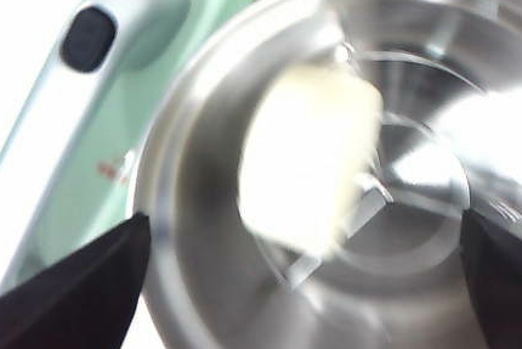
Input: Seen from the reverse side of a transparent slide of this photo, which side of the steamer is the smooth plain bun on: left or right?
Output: right
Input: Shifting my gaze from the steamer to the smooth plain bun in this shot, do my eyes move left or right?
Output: left
